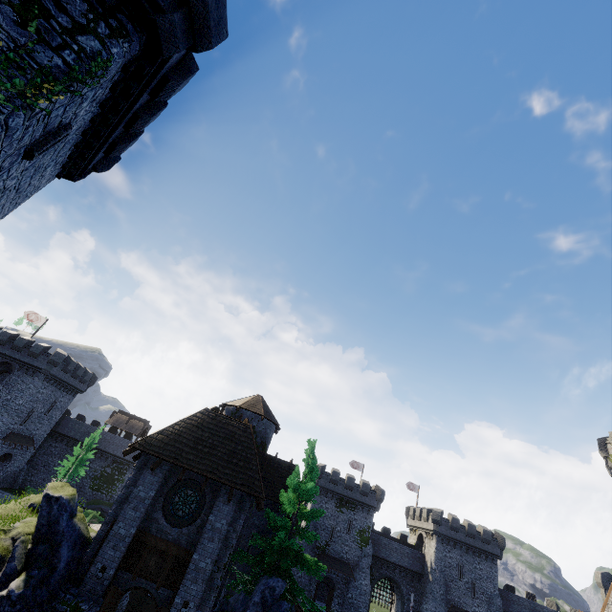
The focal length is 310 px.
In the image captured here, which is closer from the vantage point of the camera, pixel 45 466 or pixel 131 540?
pixel 131 540

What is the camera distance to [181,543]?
14.0 m

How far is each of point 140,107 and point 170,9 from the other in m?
4.91

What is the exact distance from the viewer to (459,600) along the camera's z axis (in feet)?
144

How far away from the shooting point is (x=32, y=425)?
4278 centimetres

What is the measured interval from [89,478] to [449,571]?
185 ft

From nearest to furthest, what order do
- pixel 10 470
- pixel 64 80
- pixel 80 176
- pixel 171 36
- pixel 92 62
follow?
pixel 64 80, pixel 92 62, pixel 171 36, pixel 80 176, pixel 10 470

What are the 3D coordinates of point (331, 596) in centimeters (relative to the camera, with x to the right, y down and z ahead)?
(352, 4034, 4253)

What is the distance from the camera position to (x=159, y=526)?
559 inches

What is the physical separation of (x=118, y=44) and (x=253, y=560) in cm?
2154

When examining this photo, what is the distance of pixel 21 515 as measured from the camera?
1700 cm

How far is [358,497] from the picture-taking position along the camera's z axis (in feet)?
158

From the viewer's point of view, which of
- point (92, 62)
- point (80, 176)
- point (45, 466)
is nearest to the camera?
point (92, 62)

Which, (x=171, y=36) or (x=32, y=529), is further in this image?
(x=32, y=529)

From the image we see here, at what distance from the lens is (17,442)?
40500 millimetres

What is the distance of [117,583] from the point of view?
1305 centimetres

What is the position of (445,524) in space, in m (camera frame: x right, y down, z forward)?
(21.81, 34.25, 47.97)

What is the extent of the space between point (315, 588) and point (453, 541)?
2233 cm

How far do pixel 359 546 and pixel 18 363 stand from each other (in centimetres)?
5471

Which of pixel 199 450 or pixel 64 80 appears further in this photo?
pixel 199 450

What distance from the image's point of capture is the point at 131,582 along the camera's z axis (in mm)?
13133

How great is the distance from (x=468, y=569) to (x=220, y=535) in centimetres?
5134

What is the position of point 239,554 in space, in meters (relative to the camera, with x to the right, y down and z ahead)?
(-3.55, 13.25, 16.34)
